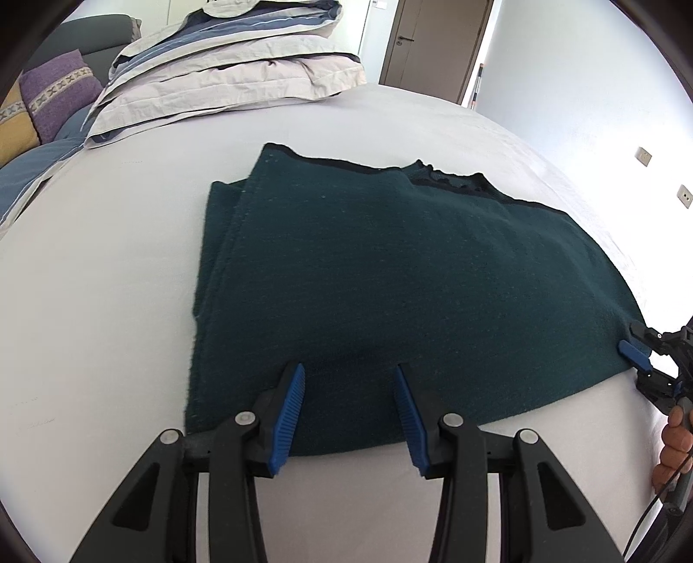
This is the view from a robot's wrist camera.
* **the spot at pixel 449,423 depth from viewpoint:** 0.072 meters
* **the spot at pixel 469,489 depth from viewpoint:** 0.045 meters
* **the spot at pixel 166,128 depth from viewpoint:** 0.364 meters
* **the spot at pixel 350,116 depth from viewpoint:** 0.443 meters
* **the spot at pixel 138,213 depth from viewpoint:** 0.196 meters
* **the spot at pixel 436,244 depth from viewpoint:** 0.185 meters
